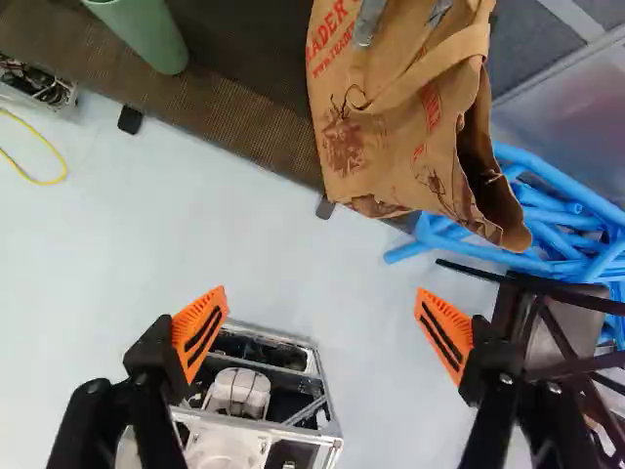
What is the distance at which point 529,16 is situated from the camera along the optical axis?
0.55 meters

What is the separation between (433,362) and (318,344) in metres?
0.65

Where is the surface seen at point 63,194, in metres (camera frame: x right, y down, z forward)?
(-1.068, -0.204, 0.938)

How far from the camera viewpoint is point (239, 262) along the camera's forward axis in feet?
3.51

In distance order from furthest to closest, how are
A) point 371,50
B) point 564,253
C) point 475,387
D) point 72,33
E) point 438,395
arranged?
point 438,395 → point 564,253 → point 72,33 → point 371,50 → point 475,387

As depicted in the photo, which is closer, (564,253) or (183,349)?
(183,349)

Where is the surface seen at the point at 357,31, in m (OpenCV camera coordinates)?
(0.043, -0.251, 0.272)

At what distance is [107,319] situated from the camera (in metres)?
1.00

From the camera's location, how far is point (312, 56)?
0.37 meters

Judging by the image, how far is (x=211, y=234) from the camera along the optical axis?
1.04 m

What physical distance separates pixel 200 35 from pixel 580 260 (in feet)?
5.49

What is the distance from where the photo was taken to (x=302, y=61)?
17.07 inches

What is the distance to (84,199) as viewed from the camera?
95.3cm

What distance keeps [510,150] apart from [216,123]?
116.0 cm

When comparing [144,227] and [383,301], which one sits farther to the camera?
[383,301]

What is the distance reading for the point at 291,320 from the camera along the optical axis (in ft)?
3.71

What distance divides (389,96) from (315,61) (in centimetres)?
21.7

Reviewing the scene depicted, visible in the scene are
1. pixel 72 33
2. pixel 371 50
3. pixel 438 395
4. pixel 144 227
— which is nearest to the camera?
pixel 371 50

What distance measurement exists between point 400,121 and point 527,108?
927mm

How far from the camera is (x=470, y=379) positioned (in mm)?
115

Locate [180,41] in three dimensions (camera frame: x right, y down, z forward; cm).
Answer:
(-22.1, -31.6, 35.5)

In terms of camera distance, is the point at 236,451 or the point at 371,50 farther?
the point at 236,451

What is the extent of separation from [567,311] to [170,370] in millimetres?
1081
